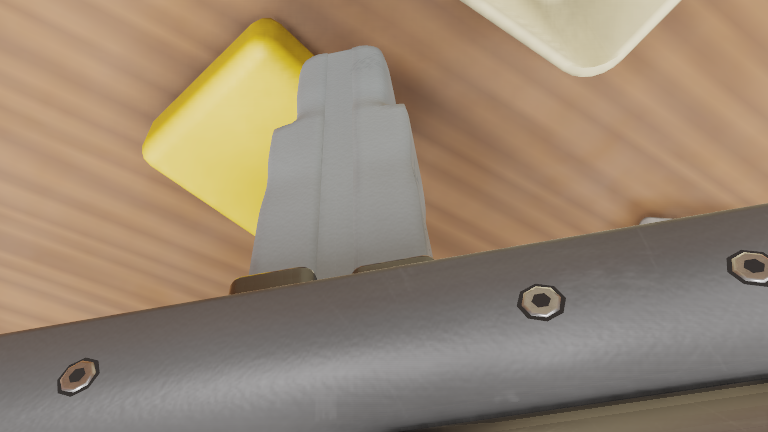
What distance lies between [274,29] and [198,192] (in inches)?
2.30

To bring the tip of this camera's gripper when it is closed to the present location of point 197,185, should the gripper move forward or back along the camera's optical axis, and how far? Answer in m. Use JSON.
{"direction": "forward", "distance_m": 0.041}

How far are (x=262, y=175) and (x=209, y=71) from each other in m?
0.04

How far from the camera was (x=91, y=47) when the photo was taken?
0.595 ft

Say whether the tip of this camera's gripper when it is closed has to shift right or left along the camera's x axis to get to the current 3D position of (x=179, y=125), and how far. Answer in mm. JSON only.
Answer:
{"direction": "left", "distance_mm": 52}

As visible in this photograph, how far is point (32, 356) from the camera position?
69 millimetres

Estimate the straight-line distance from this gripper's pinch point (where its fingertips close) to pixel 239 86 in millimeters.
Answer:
38

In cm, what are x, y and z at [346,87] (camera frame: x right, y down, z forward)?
(-0.8, -2.8, 12.8)

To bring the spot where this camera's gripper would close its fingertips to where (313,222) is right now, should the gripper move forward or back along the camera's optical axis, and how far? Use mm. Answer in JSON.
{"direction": "back", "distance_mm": 53}

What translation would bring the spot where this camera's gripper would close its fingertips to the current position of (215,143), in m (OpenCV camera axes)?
(-0.042, 0.011, 0.031)

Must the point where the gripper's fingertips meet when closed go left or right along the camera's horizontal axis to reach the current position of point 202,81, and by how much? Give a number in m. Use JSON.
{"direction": "left", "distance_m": 0.045}

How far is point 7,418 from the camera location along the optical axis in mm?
63

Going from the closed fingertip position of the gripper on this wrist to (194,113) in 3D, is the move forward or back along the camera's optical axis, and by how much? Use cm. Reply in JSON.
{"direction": "forward", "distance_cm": 2.5}

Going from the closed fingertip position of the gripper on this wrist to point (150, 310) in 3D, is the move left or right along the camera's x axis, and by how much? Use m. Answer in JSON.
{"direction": "left", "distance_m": 0.019}

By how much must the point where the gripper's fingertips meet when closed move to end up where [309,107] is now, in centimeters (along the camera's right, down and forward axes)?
(-0.7, 1.0, -2.4)

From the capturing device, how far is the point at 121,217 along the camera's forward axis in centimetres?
22.6

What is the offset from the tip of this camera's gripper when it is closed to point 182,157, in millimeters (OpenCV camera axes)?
(-53, 14, 34)

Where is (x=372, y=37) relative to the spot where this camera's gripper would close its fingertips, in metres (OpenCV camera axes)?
(0.005, -0.022, 0.035)

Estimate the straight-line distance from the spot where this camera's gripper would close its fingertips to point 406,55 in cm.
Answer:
4.6

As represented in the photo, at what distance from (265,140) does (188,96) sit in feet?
0.08
